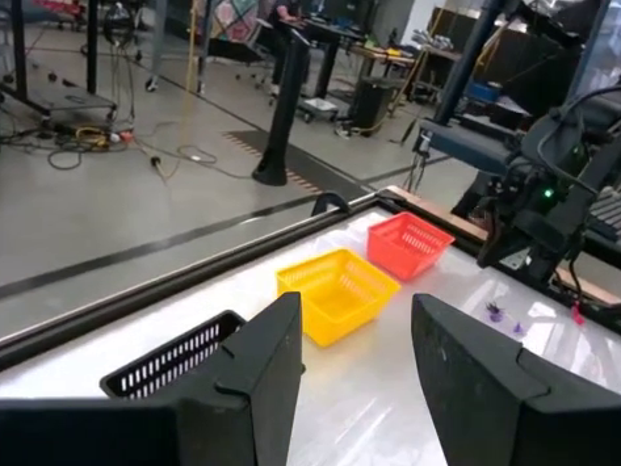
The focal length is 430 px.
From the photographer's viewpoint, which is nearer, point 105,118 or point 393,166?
point 105,118

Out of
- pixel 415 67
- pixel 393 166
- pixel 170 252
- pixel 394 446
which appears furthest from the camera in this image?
pixel 415 67

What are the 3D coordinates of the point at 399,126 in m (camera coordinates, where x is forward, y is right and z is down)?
(5.340, 1.124, -1.335)

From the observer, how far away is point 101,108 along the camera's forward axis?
3240 mm

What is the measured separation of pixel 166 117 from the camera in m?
3.642

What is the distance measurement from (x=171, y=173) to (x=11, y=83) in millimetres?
1428

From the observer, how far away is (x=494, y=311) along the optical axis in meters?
0.706

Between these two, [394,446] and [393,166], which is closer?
[394,446]

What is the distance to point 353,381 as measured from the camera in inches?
19.55

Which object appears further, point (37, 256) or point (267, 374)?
point (37, 256)

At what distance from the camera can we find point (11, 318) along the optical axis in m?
1.499

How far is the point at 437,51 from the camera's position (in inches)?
202.11

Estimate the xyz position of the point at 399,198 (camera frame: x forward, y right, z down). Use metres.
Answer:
(1.010, 0.213, -0.081)

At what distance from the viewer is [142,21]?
444.2cm

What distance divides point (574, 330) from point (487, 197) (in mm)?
314

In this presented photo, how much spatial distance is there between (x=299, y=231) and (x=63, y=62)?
4.157 meters

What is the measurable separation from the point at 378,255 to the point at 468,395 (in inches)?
26.30

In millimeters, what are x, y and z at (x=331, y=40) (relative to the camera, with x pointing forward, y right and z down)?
(4149, 206, -1878)

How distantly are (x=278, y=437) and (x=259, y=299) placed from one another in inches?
20.12

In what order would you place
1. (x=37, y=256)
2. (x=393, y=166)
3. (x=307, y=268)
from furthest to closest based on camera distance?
1. (x=393, y=166)
2. (x=37, y=256)
3. (x=307, y=268)

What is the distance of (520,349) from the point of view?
73mm

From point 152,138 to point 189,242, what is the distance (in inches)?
54.71

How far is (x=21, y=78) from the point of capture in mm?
2914
